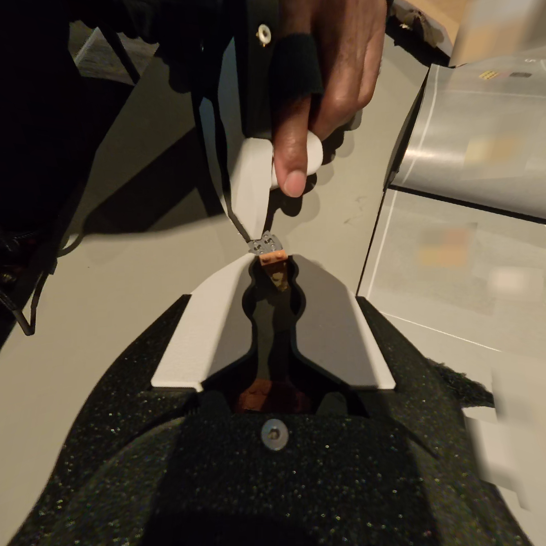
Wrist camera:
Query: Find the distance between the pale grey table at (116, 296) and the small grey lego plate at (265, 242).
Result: 0.117 m
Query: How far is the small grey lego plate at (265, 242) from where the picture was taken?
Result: 0.145 m
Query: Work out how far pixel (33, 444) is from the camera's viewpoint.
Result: 0.146 m
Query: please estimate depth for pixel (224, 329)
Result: 0.079 m
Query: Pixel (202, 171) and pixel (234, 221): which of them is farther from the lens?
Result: pixel (202, 171)
